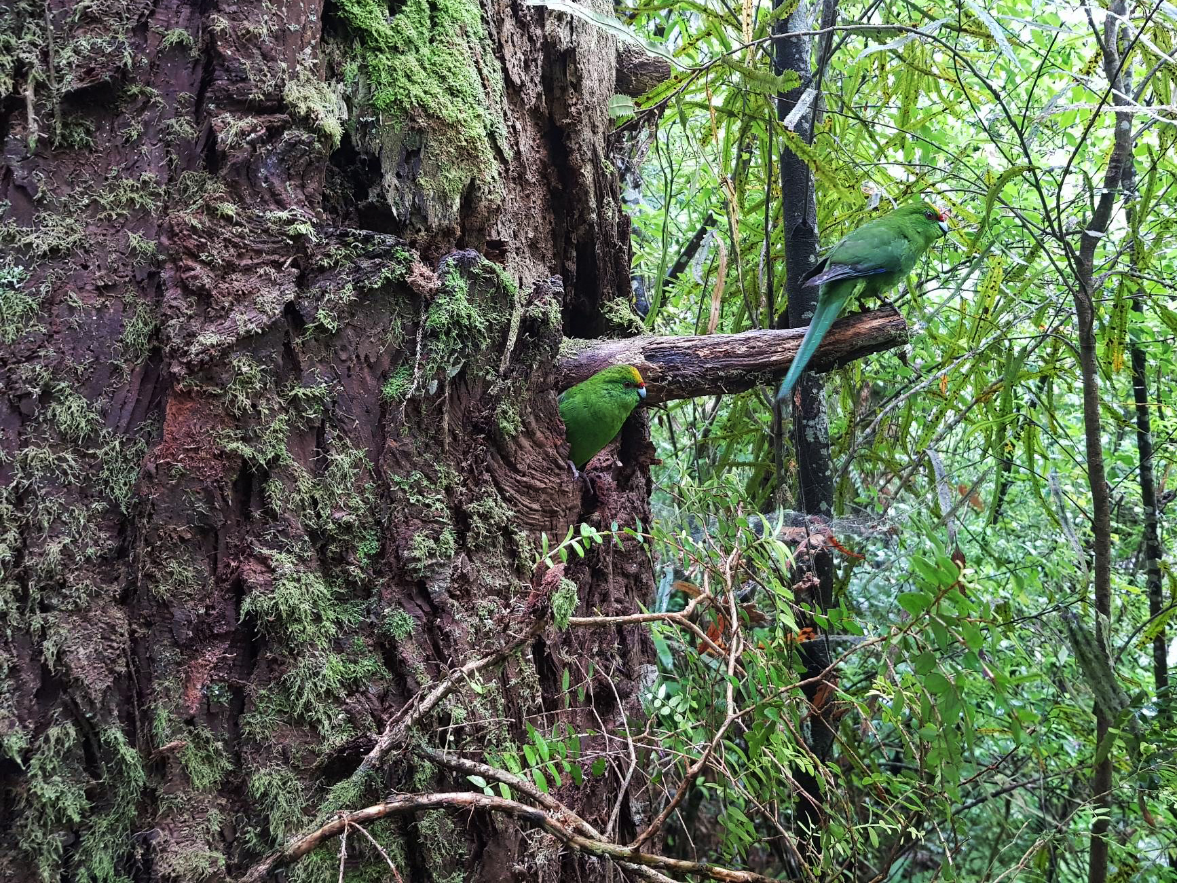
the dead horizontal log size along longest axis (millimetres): 321
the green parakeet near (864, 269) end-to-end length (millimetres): 274
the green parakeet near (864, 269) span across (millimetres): 72
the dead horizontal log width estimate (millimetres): 52
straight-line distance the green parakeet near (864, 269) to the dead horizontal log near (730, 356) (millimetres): 247
